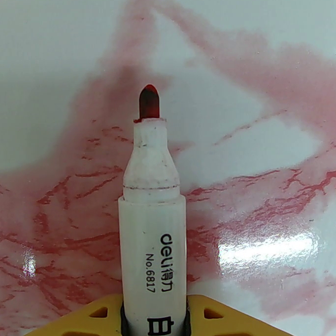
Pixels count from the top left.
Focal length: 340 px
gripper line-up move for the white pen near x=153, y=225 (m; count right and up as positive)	0.004, 0.034
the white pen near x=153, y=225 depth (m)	0.071
